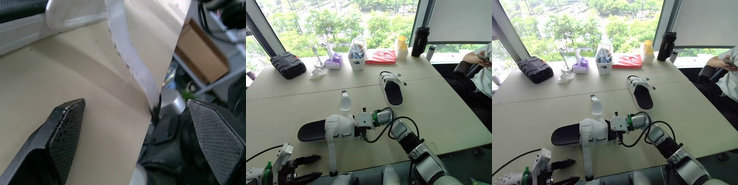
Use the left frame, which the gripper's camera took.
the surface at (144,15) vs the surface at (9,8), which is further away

surface at (144,15)

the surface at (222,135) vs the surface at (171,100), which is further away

surface at (171,100)

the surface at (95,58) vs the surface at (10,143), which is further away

surface at (95,58)

